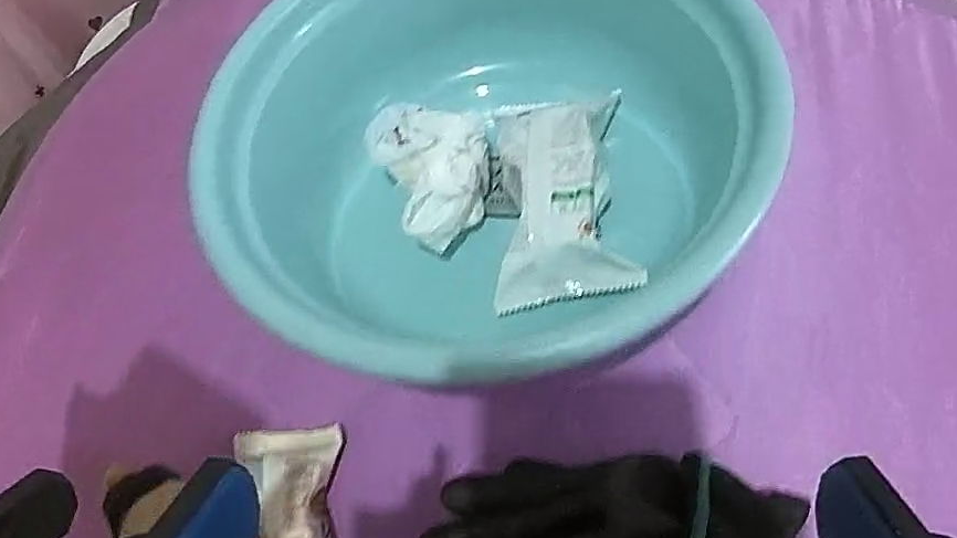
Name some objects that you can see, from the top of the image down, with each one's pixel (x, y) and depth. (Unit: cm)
1. white plastic wrapper: [442, 158]; 32.1 cm
2. white plastic wrapper: [555, 252]; 30.6 cm

